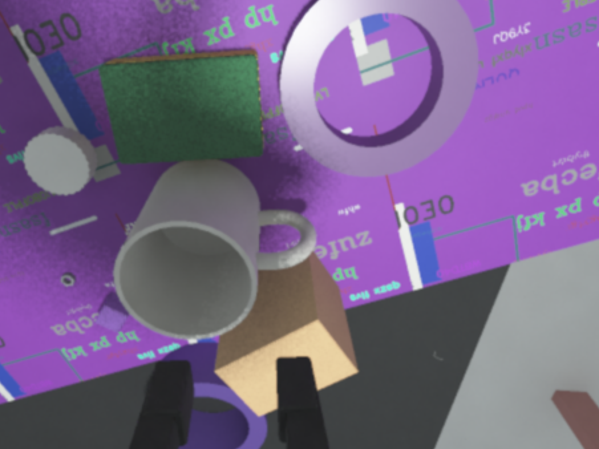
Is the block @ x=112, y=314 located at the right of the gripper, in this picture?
no

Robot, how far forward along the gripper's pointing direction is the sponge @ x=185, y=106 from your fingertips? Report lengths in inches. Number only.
7.4

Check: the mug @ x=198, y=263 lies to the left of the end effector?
yes

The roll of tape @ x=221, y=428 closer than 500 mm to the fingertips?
yes

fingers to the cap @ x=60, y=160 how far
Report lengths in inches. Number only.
9.3

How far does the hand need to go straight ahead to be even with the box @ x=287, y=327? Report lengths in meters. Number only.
0.126

